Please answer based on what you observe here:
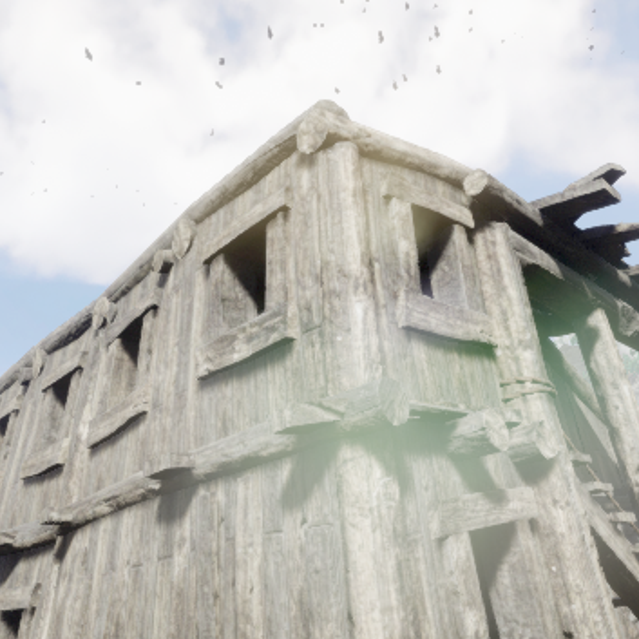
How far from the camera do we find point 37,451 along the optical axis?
8.25 metres

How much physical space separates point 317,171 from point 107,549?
4.06 metres

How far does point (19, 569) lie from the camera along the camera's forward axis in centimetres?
776

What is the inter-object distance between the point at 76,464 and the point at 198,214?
10.6 ft

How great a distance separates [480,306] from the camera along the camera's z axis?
565 centimetres

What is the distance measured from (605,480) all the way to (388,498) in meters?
8.60

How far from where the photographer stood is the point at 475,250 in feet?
19.6

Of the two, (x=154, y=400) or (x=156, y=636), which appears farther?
(x=154, y=400)

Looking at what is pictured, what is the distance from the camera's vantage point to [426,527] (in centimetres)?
390

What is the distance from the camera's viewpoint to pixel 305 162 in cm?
512

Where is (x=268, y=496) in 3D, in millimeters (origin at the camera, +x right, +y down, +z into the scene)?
(-333, 1236, 4278)

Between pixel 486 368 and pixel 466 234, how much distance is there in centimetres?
144

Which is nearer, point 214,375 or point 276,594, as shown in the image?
point 276,594

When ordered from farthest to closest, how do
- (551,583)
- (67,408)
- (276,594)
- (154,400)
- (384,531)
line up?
(67,408)
(154,400)
(551,583)
(276,594)
(384,531)

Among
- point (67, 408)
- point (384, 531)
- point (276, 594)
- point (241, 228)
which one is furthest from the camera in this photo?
point (67, 408)

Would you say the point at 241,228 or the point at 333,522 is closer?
the point at 333,522

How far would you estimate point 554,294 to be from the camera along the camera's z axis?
6650 millimetres

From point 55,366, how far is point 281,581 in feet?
21.0

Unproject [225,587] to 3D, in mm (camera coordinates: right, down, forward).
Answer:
(-643, 1895, 4420)

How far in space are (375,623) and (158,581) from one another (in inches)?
95.7

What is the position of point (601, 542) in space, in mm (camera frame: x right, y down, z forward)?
(2575, 2010, 5170)

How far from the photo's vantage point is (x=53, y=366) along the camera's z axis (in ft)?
30.3

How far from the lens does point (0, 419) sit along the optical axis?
10.1 meters
